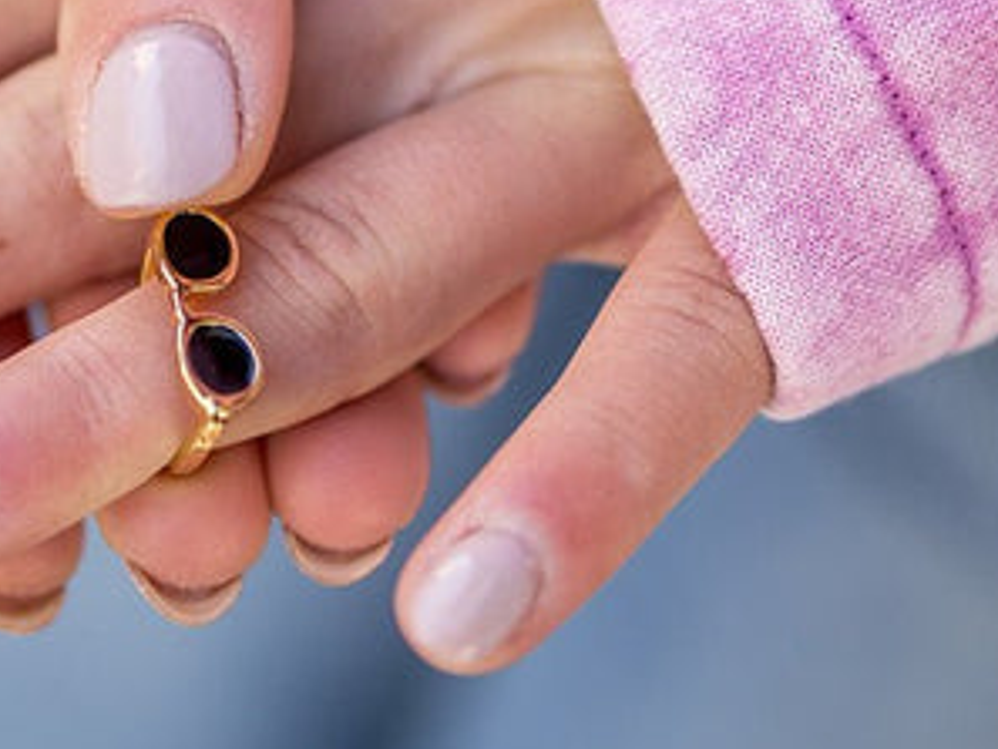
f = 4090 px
Q1. The gold ring, length end to end? No need to be exact.
A1. approx. 32 millimeters

Q2. depth from camera for the gold ring
No need to be exact.
A2. approx. 504 millimeters

